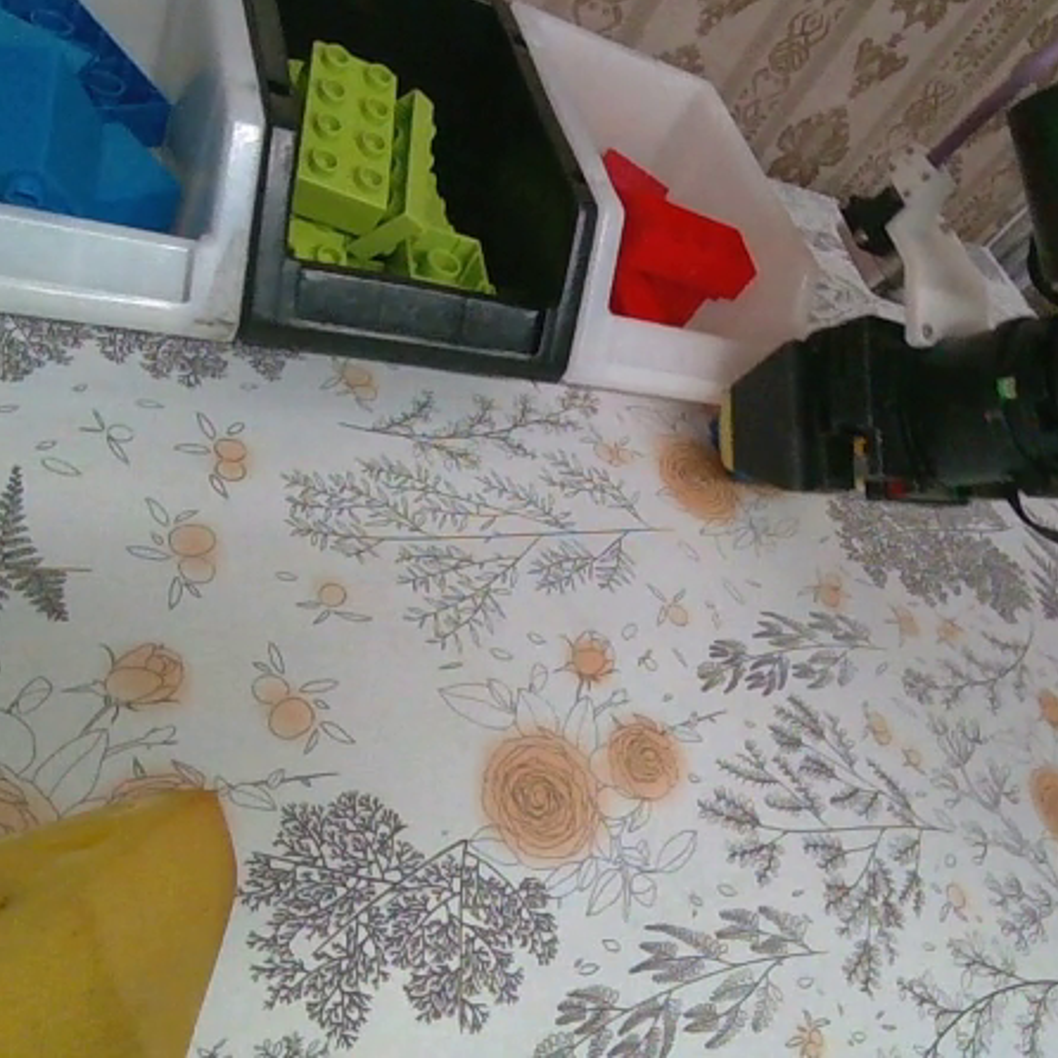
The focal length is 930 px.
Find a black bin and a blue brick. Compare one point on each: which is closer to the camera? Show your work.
Black bin: at (513, 186), depth ≈ 38.0 cm
Blue brick: at (13, 126), depth ≈ 25.6 cm
Compare the depths: 25.6 < 38.0
Closer to the camera: blue brick
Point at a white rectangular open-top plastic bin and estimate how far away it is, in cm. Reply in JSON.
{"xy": [617, 98], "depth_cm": 45.5}
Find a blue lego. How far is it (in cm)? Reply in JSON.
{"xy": [124, 91], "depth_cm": 32.7}
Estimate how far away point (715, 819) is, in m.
0.309
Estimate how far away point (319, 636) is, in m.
0.273
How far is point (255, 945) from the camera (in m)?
0.218
